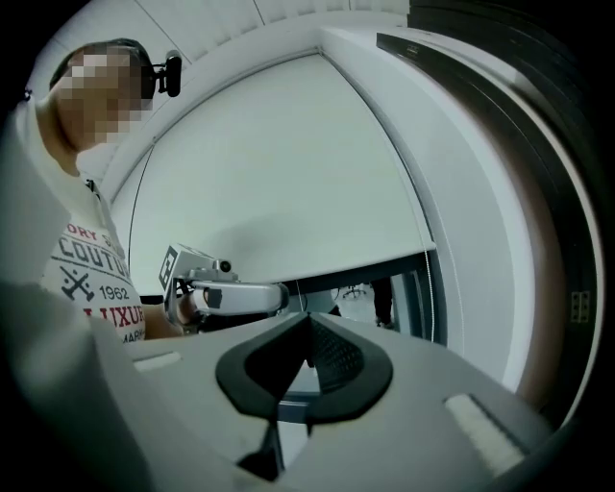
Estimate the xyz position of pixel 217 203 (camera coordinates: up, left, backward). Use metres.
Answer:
(0.134, 0.312, -0.430)

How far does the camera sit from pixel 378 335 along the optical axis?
67 millimetres

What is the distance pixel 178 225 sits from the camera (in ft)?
1.46

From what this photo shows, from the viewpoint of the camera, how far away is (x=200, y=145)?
1.480ft

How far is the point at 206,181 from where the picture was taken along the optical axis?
1.449 feet

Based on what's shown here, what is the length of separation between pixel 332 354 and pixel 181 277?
0.19 meters

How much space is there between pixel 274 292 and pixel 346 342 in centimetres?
8.2

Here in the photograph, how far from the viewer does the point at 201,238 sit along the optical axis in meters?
0.42

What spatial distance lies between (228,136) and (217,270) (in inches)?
21.52

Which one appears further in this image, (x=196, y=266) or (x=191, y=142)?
(x=191, y=142)

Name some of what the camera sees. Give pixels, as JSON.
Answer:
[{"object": "cord", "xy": [430, 278]}, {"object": "blind", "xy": [279, 174]}]

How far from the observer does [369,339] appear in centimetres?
6.4

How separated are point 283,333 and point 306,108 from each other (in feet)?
1.92

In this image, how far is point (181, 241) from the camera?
437mm

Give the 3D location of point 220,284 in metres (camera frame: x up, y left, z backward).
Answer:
(-0.043, 0.092, -0.132)

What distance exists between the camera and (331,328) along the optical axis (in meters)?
0.08
